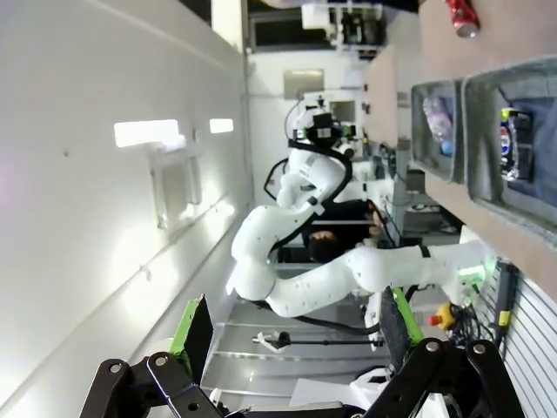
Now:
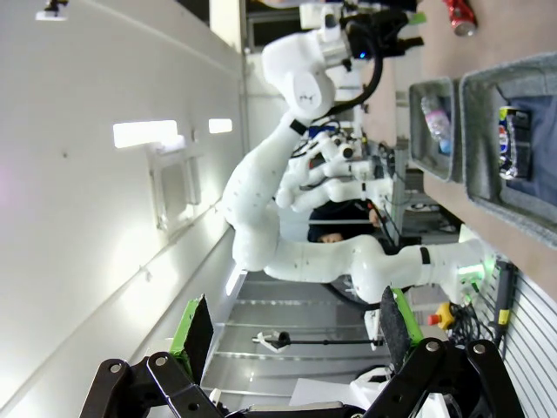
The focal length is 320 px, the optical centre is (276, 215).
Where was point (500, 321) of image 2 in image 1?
[501, 323]
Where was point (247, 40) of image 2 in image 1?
[249, 40]
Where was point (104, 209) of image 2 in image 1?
[105, 208]
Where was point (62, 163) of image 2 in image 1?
[62, 162]
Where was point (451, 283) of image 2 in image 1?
[451, 284]
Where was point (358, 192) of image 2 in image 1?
[359, 193]
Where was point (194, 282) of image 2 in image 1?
[194, 282]
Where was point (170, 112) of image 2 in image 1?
[171, 112]
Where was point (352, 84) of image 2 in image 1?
[354, 85]
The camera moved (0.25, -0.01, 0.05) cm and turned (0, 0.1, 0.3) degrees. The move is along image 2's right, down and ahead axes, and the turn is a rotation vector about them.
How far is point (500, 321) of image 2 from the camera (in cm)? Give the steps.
Match in image 1: (501, 323)
Lens distortion: too large to triangulate
Depth by eye ~ 61.1 cm
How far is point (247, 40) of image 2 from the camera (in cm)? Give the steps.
Match in image 1: (249, 40)
Lens distortion: too large to triangulate
Depth by eye ~ 508.6 cm
